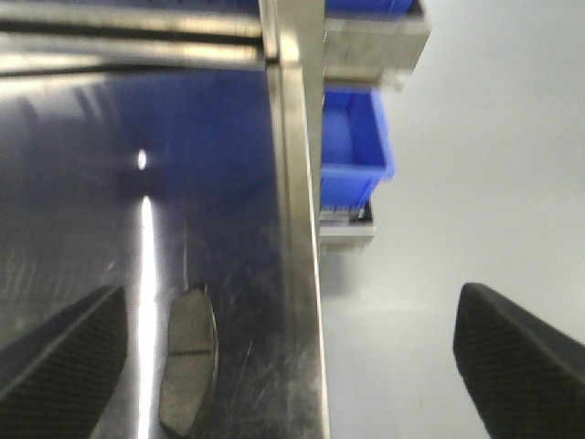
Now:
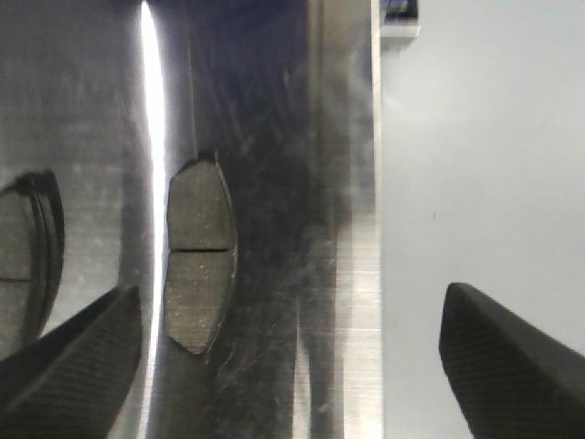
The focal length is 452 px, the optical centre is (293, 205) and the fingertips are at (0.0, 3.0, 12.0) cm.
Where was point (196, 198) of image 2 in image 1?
[190, 314]
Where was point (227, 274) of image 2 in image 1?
[209, 371]
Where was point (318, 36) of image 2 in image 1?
[286, 208]
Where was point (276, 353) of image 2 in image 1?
[246, 438]
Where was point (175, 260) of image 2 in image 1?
[171, 360]
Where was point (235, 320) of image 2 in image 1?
[214, 412]
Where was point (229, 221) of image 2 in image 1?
[213, 332]
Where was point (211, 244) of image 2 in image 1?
[198, 346]
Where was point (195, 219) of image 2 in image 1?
[188, 329]
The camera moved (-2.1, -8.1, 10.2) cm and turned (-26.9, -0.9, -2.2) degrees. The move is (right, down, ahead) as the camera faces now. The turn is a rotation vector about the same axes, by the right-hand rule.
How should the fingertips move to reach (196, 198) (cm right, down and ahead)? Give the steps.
Same point in image 1: (190, 314)
Lens distortion: small
Corrected for the turn = (190, 314) rotated by (26.9, 0.9, 2.2) degrees = (198, 94)
Disparity in y = 94 − 198 = -104 px
Pixels from centre = 94 − 205 = -111 px
Depth = (focal length × move down − pixels from centre × move ahead) ÷ disparity = (452 × (-8.1) − (-111) × 10.2) ÷ (-104) = (-3661.2 − (-1132.2)) ÷ (-104) = -2529 ÷ (-104) = 24.3 cm
Right of the camera = (x − centre x) × depth ÷ focal length = (196 − 293) × 24.3 ÷ 452 = -5.2 cm
Down from the camera = (y − centre y) × depth ÷ focal length = (198 − 205) × 24.3 ÷ 452 = -0.4 cm
Offset = (right, down, depth) − fingertips = (-5.2, -0.4, 24.3) − (0.0, 3.0, 12.0) = (-5.2, -3.4, 12.3) cm
Would closing now pinch that exact spot? no
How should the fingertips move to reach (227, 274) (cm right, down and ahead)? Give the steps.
Same point in image 1: (209, 371)
Lens distortion: small
Corrected for the turn = (209, 371) rotated by (26.9, 0.9, 2.2) degrees = (219, 149)
Disparity in y = 149 − 274 = -125 px
Pixels from centre = 149 − 205 = -56 px
Depth = (focal length × move down − pixels from centre × move ahead) ÷ disparity = (452 × (-8.1) − (-56) × 10.2) ÷ (-125) = (-3661.2 − (-571.2)) ÷ (-125) = -3090 ÷ (-125) = 24.7 cm
Right of the camera = (x − centre x) × depth ÷ focal length = (227 − 293) × 24.7 ÷ 452 = -3.6 cm
Down from the camera = (y − centre y) × depth ÷ focal length = (274 − 205) × 24.7 ÷ 452 = 3.8 cm
Offset = (right, down, depth) − fingertips = (-3.6, 3.8, 24.7) − (0.0, 3.0, 12.0) = (-3.6, 0.8, 12.7) cm
Would closing now pinch that exact spot? no
